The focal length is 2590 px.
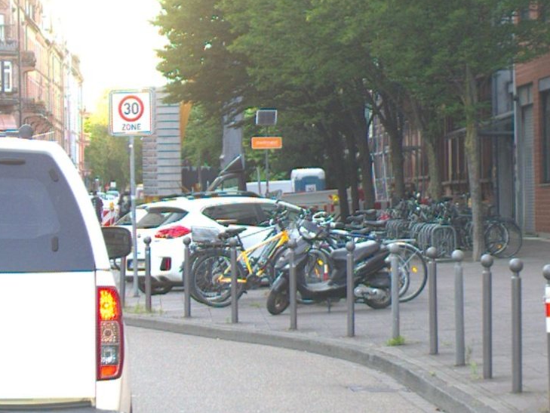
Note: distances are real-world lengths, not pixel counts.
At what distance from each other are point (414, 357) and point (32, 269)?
43.5 ft

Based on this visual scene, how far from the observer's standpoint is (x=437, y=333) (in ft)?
85.1

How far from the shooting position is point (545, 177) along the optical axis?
6655cm

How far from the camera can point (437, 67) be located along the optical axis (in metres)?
46.7

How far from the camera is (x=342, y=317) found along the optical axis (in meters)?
29.1

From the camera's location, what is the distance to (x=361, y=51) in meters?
52.8

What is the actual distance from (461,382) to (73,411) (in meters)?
9.99

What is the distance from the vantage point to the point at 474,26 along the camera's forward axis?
45.1 m

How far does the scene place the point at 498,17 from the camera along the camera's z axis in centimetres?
4576

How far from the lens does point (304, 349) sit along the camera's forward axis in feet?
85.9

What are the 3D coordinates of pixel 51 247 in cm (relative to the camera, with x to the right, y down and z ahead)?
(-100, 18, 1157)

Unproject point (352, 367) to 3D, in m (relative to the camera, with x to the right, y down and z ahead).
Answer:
(0.70, 1.45, 23.43)

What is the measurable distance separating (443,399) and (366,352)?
5.01 metres

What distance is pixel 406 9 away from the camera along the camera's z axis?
4499 cm

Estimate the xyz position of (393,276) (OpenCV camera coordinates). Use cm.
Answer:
(138, 81, 3020)
